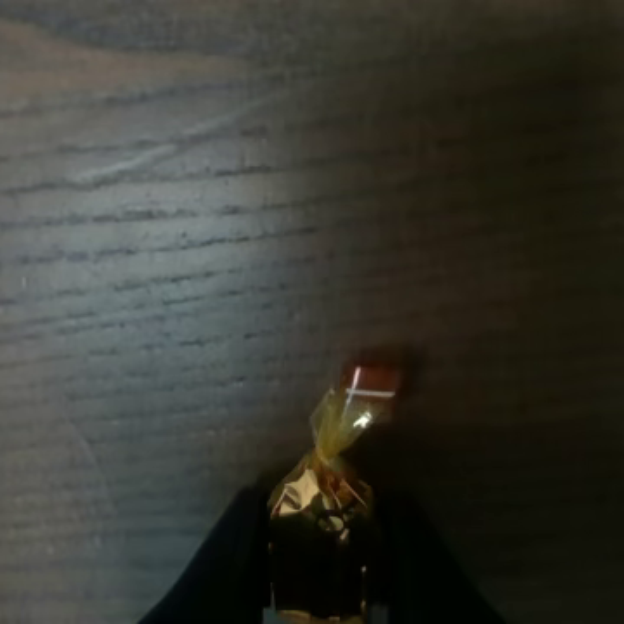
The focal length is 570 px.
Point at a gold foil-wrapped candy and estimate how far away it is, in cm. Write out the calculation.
Position in the image: (323, 501)
Endpoints: (279, 484), (371, 496)
Size in the image = √((371 - 279)² + (496 - 484)²) = 93 px
Real size ≈ 1.4 cm
Depth = focal length × real size / size in the image = 570 × 1.4 / 93 = 8.6 cm
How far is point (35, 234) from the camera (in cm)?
9.1
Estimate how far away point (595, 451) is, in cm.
9.4
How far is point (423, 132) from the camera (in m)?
0.087
